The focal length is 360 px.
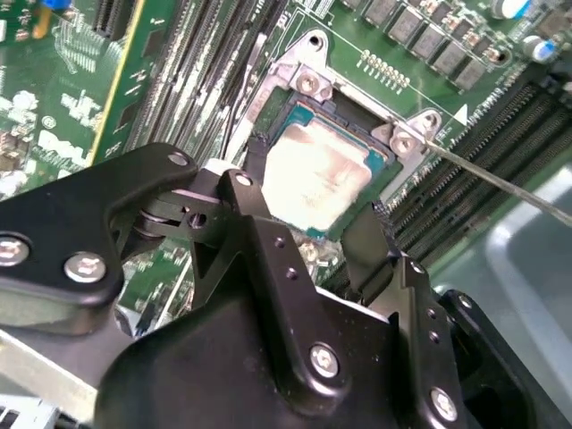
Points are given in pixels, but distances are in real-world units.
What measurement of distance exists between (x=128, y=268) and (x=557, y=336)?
20.4 centimetres

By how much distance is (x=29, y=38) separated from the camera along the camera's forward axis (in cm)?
13.5

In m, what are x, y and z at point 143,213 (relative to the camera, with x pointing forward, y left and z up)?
(0.095, 0.038, 0.000)

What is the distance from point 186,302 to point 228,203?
0.431 feet

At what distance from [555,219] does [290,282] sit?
13.8 cm

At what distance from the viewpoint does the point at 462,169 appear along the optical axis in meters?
0.153

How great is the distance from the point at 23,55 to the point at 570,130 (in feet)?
0.723

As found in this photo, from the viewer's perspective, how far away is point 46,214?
0.214ft

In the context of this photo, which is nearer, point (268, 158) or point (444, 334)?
point (444, 334)

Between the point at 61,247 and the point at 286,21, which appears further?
the point at 286,21

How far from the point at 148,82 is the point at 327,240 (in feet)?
0.352

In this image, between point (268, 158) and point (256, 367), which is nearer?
point (256, 367)

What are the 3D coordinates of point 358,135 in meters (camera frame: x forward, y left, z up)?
(0.146, -0.031, 0.032)

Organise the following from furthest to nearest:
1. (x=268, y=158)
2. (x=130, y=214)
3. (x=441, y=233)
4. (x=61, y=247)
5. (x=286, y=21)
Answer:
1. (x=441, y=233)
2. (x=268, y=158)
3. (x=286, y=21)
4. (x=130, y=214)
5. (x=61, y=247)

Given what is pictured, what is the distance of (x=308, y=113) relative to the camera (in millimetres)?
140

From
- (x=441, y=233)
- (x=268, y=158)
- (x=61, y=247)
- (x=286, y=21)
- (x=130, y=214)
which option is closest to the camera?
(x=61, y=247)

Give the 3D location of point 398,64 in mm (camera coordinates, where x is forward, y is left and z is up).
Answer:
(133, -43, 56)

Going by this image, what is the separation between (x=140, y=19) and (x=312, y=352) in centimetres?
10.2

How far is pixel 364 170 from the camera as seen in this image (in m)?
0.151

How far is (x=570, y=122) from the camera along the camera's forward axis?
13.9 centimetres

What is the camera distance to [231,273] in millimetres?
90

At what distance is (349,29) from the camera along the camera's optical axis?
0.417 ft

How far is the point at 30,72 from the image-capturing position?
143 mm
